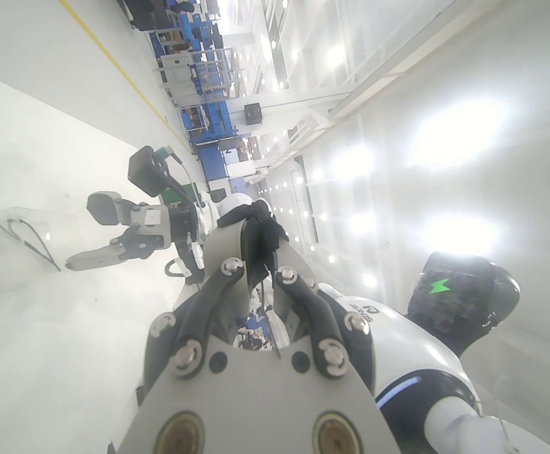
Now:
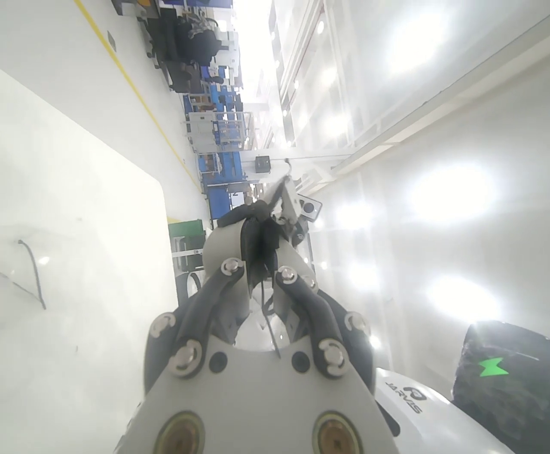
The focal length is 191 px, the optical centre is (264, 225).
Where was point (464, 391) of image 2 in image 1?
[415, 305]
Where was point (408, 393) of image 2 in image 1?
[365, 309]
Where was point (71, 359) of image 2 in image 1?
[93, 306]
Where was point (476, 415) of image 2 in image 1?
[420, 321]
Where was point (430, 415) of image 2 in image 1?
[378, 322]
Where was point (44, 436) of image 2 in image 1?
[88, 354]
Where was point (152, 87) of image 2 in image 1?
[111, 27]
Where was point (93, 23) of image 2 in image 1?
out of view
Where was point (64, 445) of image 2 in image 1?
[105, 360]
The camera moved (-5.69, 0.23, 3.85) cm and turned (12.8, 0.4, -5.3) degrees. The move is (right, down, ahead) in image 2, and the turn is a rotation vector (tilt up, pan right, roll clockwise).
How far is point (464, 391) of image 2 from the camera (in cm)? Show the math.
In image 1: (415, 305)
Lens distortion: small
Without the rotation = (415, 305) rotated by (-12.8, -0.4, 5.3) degrees = (423, 377)
Shift in x = 423 - 464 = -41 px
Pixels from centre = 423 - 264 = 159 px
Depth = (focal length * move right - pixels from centre * move ahead) / shift = (191 * (-5.69) - 159 * 3.85) / (-41) = (-1086.79 - 612.15) / (-41) = -1698.94 / (-41) = 41.4 cm
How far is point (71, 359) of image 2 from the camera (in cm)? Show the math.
In image 1: (93, 306)
Lens distortion: small
Without the rotation = (93, 306) rotated by (-12.8, -0.4, 5.3) degrees = (59, 344)
Shift in y = 344 - 359 = -15 px
Pixels from centre = 344 - 225 = 119 px
Depth = (focal length * move down - pixels from centre * move ahead) / shift = (191 * 0.23 - 119 * 3.85) / (-15) = (43.93 - 458.15) / (-15) = -414.22 / (-15) = 27.6 cm
